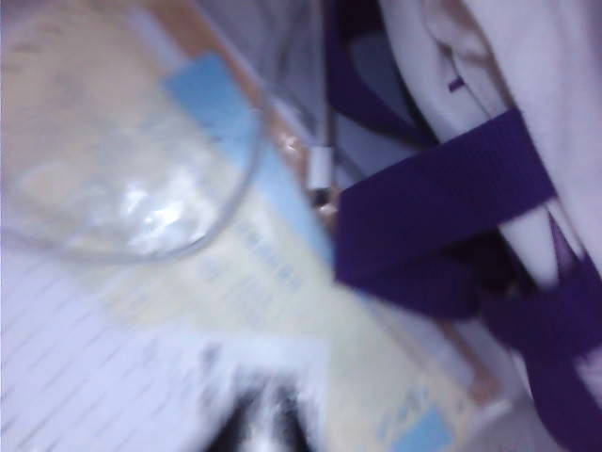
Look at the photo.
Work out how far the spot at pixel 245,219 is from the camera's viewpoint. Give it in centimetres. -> Approximately 18.7 centimetres.
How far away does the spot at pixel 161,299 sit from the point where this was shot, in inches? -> Somewhere near 7.4 inches.
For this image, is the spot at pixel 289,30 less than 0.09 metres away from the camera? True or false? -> false
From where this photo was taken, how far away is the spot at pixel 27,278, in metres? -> 0.190 metres.
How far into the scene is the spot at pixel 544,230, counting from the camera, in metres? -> It's 0.135 metres away.
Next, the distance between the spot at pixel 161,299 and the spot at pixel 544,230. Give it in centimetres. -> I get 15.1 centimetres.
